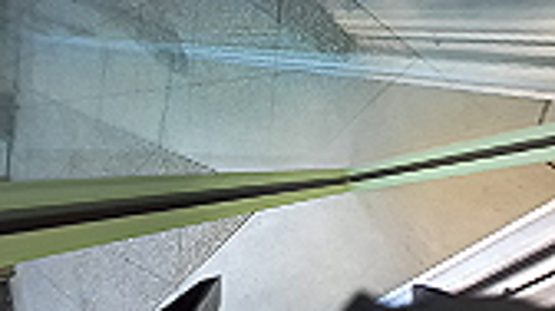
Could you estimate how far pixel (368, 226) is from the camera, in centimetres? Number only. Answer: 113.9
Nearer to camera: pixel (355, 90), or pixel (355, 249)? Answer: pixel (355, 90)
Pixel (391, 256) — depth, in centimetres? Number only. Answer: 107.9
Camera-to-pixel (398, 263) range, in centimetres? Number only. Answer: 106.5
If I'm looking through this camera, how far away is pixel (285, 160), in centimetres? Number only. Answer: 109.8
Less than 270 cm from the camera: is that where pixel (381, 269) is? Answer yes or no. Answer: yes
